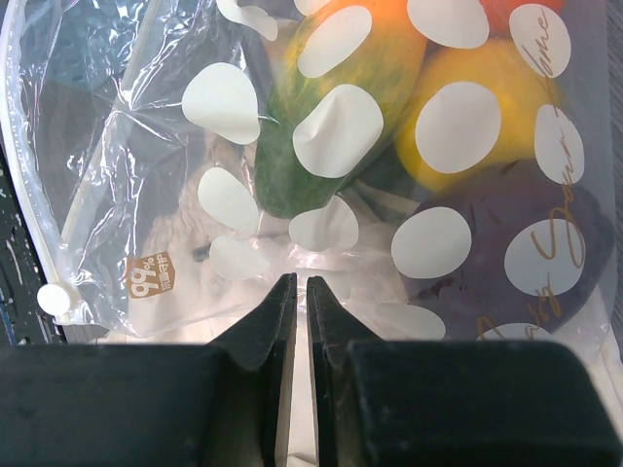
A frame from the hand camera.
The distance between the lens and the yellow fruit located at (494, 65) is 13.2 centimetres.
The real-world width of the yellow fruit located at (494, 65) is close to 4.1 centimetres.
